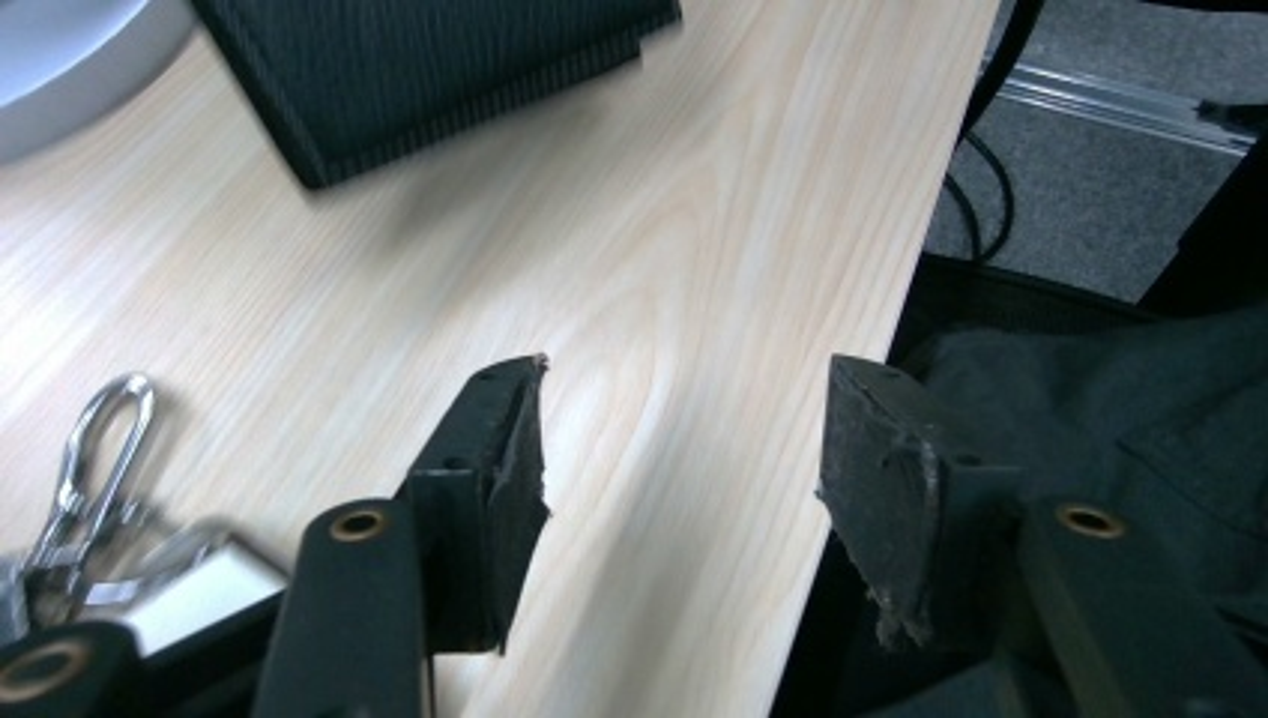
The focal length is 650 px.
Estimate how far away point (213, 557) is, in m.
0.136
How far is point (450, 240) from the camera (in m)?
0.188
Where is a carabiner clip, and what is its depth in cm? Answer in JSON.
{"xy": [100, 513], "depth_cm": 14.7}
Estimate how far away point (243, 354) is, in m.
0.172
